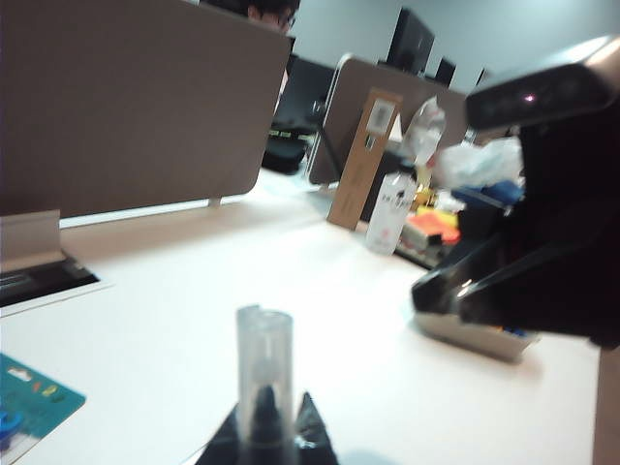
Is pixel (519, 172) more in the foreground than pixel (604, 254)? Answer yes or no.
No
Estimate the distance from the camera to pixel (370, 434).
44.1 centimeters
Which is further off, pixel (379, 328) or pixel (42, 99)?
Pixel (379, 328)
the depth at pixel (82, 15)?
50.5 centimeters
